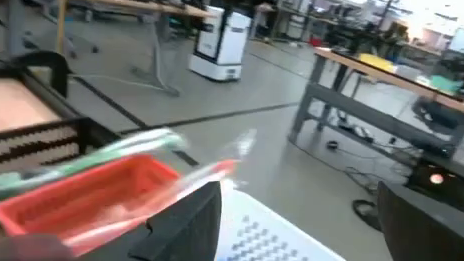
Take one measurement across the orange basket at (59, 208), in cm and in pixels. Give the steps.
Physical size ≈ 15.3 cm
Opposite edges: (6, 230), (172, 169)
Size in pixels = √((172 − 6)² + (230 − 169)²) = 177 px
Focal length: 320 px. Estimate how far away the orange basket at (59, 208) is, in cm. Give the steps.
Distance from the camera = focal length × physical size / size in pixels = 320 × 15.3 / 177 = 27.7 cm
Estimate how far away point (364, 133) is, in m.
2.87
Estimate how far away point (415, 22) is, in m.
4.32
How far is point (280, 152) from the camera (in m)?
2.64
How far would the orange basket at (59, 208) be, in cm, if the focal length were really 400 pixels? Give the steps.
Distance from the camera = focal length × physical size / size in pixels = 400 × 15.3 / 177 = 34.6 cm
